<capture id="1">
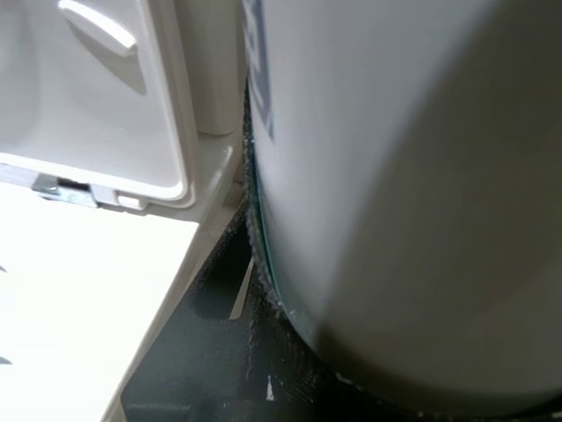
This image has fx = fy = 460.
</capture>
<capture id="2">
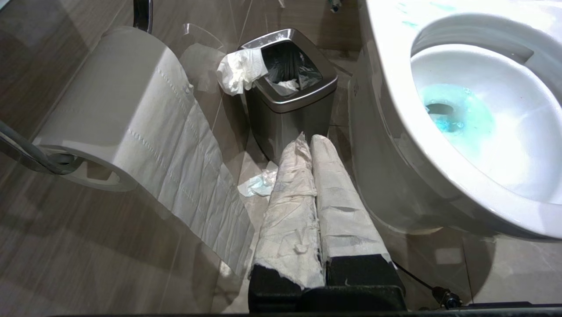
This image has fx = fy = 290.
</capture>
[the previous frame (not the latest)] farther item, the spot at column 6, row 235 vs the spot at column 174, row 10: the spot at column 6, row 235
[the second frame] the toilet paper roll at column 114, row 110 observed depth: 0.179 m
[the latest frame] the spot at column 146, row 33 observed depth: 0.213 m
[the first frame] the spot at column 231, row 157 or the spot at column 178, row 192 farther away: the spot at column 231, row 157
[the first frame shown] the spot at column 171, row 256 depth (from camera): 0.411 m
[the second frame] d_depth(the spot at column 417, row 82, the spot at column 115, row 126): 0.444 m
